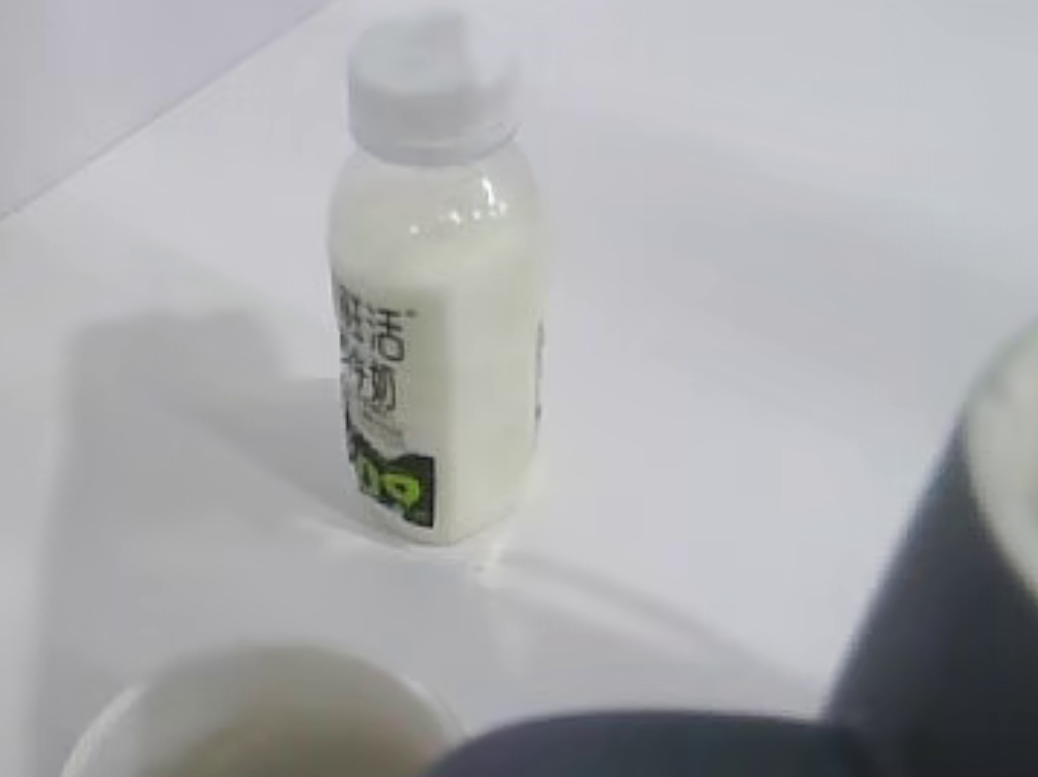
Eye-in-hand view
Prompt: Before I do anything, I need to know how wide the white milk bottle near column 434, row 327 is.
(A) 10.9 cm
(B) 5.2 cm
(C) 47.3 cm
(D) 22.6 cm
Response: B

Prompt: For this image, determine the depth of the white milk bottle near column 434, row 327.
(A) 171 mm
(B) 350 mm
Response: B

